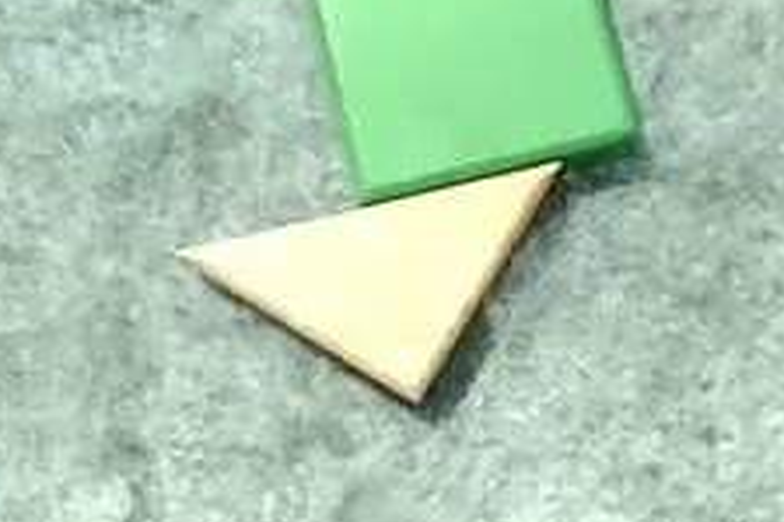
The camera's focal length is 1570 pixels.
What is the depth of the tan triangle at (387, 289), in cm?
19.2
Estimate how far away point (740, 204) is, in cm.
20.1
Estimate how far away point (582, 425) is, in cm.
20.0
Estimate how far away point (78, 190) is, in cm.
20.3
